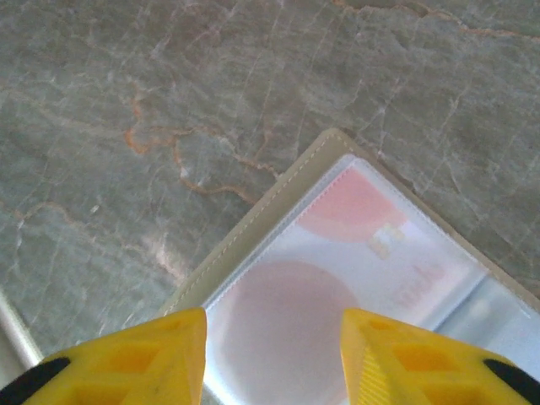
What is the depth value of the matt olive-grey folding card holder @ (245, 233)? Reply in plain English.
13.0 cm.
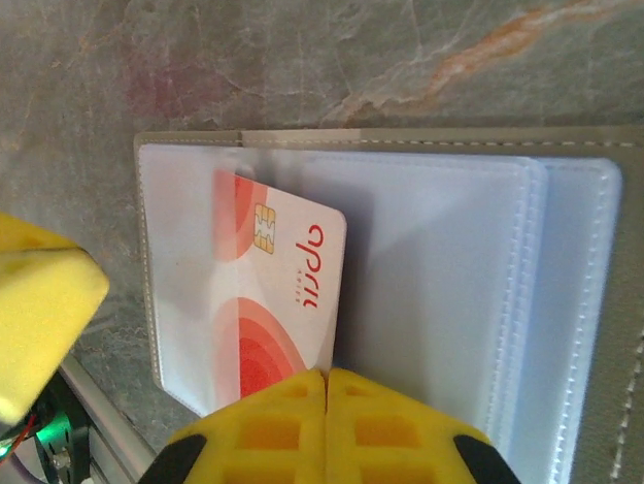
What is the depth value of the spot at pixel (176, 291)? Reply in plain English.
14.5 cm.
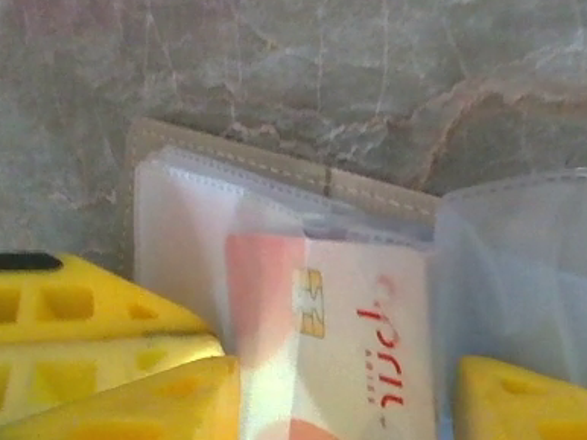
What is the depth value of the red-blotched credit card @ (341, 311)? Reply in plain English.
9.6 cm.
